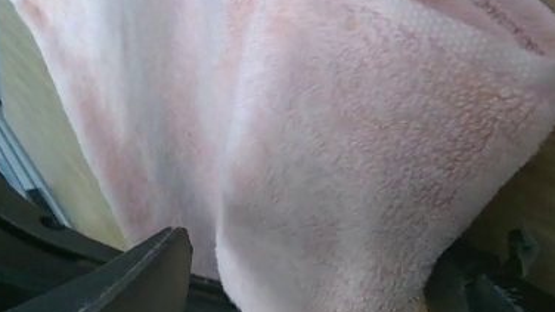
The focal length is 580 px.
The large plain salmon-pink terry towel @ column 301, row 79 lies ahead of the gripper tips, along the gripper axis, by 25 millimeters.
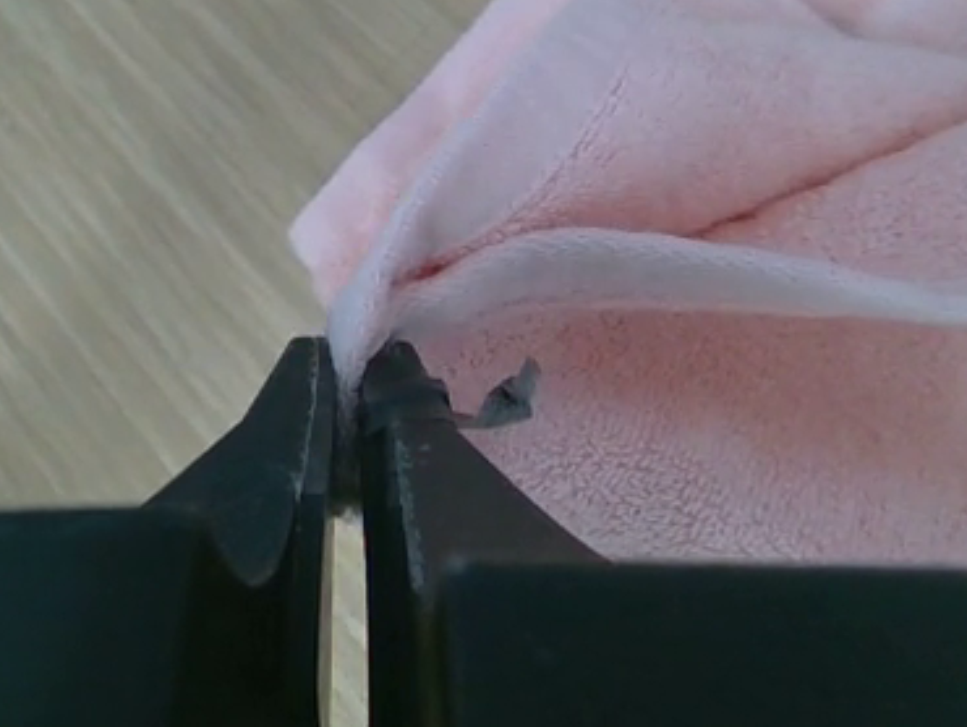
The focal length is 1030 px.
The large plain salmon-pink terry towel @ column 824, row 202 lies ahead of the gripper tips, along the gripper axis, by 66 millimeters.
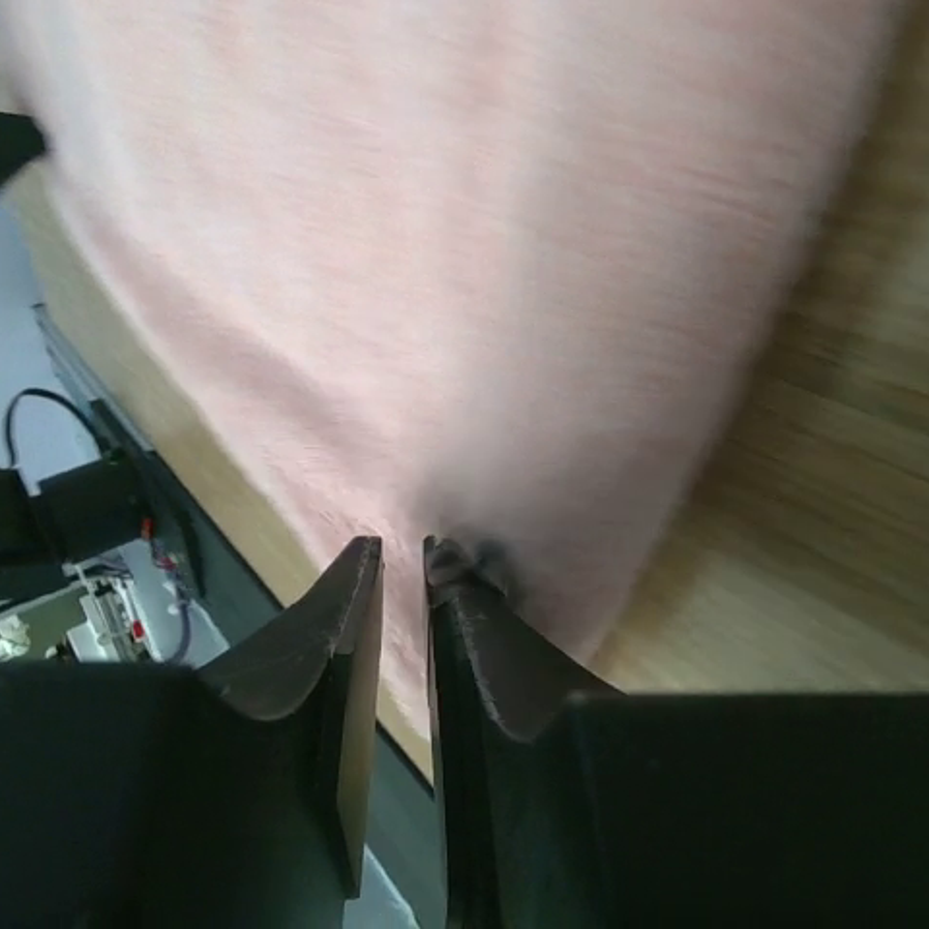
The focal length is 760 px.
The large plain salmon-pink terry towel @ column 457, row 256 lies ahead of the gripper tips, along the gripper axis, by 34 millimeters.
